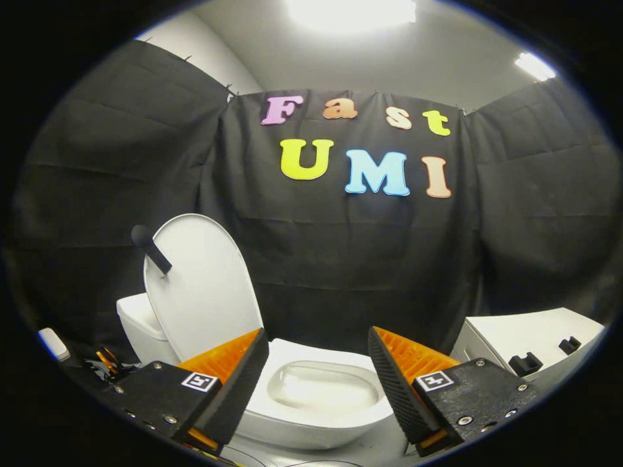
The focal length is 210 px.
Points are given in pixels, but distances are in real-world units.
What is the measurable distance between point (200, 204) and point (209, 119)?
28.51 inches

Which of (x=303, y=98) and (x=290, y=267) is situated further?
(x=303, y=98)

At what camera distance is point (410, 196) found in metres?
1.076

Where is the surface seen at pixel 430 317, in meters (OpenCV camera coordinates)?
(0.686, 0.556, 1.005)

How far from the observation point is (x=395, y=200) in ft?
3.536

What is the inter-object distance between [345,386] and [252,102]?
1.881m

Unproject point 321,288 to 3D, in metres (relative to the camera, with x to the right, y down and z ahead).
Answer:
(0.049, 0.319, 1.047)

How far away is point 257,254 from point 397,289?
77.0 cm

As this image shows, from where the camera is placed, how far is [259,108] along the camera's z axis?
1259 mm

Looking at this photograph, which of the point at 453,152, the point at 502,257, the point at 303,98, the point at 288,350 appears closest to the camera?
the point at 288,350

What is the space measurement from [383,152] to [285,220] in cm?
73.4

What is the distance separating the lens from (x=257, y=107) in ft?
4.134

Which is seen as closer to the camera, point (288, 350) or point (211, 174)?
point (288, 350)

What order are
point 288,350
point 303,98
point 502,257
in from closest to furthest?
1. point 288,350
2. point 502,257
3. point 303,98

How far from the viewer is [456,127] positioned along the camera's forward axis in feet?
3.624

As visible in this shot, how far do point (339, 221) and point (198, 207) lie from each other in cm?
81.9

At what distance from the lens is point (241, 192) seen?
1.145m

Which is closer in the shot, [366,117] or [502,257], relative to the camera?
[502,257]

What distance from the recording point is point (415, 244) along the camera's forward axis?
40.85 inches

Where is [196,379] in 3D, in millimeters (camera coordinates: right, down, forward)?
(-54, 74, 63)

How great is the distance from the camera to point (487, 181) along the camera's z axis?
3.014ft

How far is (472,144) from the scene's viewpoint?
3.421 feet

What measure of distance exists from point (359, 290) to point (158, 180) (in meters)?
1.245
